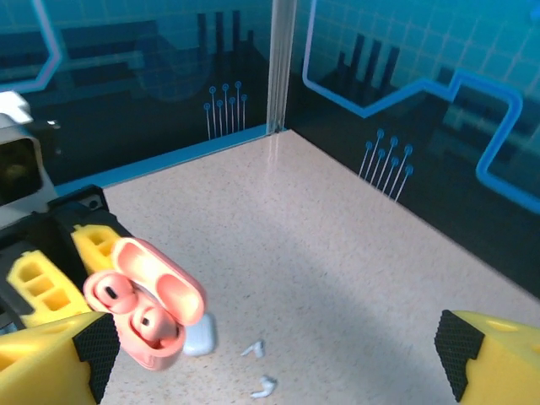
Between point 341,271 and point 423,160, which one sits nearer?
point 341,271

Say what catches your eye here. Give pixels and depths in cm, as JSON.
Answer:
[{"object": "desk", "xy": [337, 252], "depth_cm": 61.6}]

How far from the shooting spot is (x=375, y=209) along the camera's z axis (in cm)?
71.4

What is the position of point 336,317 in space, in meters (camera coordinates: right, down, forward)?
(0.102, 0.175, 0.515)

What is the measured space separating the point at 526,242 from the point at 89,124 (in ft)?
2.80

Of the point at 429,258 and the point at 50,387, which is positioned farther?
the point at 429,258

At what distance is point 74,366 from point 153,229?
1.913 feet

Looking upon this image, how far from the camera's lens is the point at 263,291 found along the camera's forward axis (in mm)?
542

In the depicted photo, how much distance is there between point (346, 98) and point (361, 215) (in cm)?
27.4

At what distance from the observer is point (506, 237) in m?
0.57

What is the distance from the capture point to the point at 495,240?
0.59m

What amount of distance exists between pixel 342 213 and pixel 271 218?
15.3 cm

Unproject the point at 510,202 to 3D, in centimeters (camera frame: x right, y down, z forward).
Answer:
(39.9, -0.5, 54.5)

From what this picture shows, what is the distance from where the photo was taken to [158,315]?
0.498 feet

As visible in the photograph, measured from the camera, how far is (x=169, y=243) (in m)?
0.61

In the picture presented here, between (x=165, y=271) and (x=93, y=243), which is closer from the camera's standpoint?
(x=165, y=271)

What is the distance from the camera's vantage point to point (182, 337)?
160 millimetres

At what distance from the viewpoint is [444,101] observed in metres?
0.58
